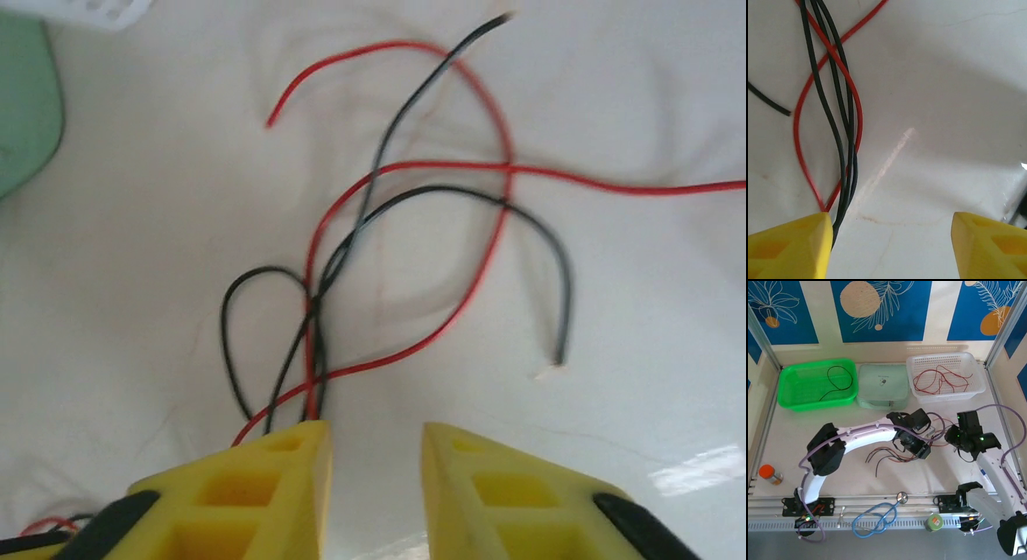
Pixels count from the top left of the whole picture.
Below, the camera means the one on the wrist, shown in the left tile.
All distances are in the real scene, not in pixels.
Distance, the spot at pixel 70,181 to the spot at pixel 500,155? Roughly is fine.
About 0.26 m.
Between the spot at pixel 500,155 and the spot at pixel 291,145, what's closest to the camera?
The spot at pixel 500,155.
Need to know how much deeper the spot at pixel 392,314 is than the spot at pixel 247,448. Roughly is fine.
About 0.14 m.
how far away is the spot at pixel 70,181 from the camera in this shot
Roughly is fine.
About 0.28 m.
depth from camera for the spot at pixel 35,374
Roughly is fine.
About 0.29 m.
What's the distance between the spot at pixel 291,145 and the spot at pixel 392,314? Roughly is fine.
About 0.10 m.
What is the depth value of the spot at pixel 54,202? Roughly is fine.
About 0.29 m.
